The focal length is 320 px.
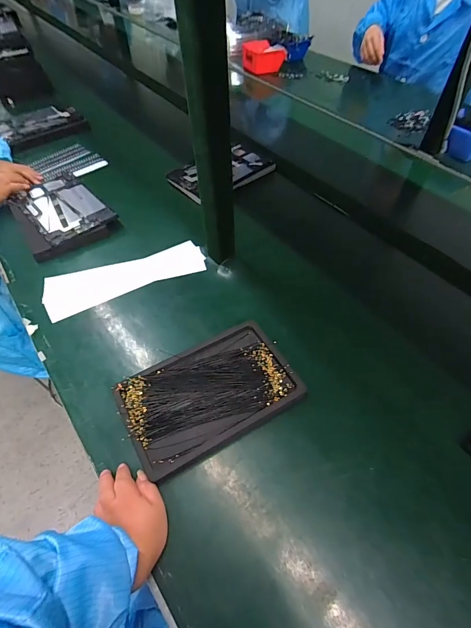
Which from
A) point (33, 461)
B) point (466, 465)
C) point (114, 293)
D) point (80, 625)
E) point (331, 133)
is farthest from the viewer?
point (331, 133)

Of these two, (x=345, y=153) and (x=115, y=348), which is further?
(x=345, y=153)

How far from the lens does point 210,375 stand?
0.472 meters

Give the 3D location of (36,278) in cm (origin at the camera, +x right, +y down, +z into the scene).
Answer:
(-38.6, -6.2, 63.6)

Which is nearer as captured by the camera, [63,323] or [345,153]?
[63,323]

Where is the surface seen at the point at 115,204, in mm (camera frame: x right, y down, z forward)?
(-275, -243, 770)

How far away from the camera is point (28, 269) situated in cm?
65.0

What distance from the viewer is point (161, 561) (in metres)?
0.345

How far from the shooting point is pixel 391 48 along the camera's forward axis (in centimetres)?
134.1

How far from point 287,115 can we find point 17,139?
136.1cm

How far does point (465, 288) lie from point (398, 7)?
4.082ft

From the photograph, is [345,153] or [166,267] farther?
[345,153]

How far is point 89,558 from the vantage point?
0.870 ft

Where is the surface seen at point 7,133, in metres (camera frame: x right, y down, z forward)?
(-0.643, -0.496, 0.968)

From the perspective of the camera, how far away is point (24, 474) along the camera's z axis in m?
1.104

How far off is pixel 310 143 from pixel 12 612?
213.2 cm

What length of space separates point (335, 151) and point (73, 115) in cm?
133.7

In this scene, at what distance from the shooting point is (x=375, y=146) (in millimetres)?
1668

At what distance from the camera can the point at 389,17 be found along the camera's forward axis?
1297 millimetres

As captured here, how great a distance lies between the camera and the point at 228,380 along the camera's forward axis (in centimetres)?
46.6

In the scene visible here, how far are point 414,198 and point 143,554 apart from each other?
1.162m

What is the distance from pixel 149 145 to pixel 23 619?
1103 mm

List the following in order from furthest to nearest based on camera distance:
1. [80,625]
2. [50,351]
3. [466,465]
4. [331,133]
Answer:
[331,133] > [50,351] > [466,465] > [80,625]
